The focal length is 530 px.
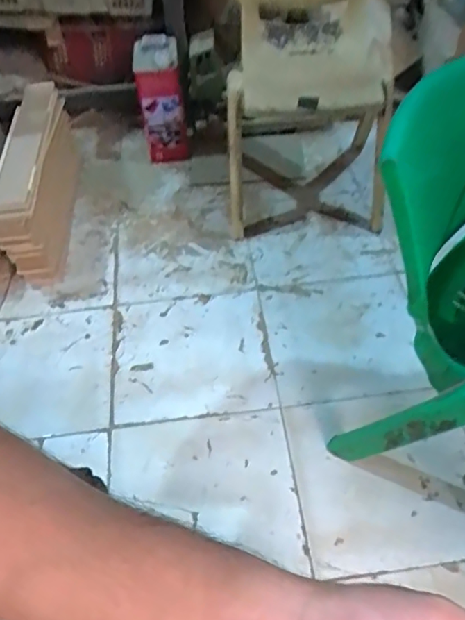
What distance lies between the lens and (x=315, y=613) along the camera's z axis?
20.7cm

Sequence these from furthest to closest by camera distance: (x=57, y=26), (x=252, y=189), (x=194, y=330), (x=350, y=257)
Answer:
(x=57, y=26)
(x=252, y=189)
(x=350, y=257)
(x=194, y=330)

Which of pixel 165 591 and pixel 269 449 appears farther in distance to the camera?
pixel 269 449

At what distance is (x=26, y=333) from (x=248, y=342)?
0.45 metres

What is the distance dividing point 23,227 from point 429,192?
2.402 ft

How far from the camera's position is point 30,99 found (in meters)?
1.24

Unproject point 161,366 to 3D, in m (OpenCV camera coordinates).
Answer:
(-0.137, 0.110, 1.022)

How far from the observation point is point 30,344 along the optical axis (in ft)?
3.54

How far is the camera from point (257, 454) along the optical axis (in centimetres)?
86.5

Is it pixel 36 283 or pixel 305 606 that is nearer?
pixel 305 606

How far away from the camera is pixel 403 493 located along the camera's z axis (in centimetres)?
81.3

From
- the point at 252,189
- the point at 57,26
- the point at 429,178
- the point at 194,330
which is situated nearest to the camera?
the point at 429,178

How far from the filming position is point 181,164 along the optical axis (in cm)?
150.0

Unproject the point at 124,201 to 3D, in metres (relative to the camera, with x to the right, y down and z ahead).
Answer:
(-0.270, -0.268, 1.377)

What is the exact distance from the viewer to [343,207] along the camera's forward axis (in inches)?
53.45

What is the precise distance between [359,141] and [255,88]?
1.187ft

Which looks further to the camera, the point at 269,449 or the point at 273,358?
the point at 273,358

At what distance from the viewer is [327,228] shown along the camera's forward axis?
50.39 inches

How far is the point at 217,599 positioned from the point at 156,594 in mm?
27

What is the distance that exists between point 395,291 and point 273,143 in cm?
54.7

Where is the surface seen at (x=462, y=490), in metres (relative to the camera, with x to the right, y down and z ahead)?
(0.363, 0.284, 0.807)

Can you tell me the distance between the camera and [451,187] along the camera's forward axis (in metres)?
0.79

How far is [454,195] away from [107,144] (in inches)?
41.96
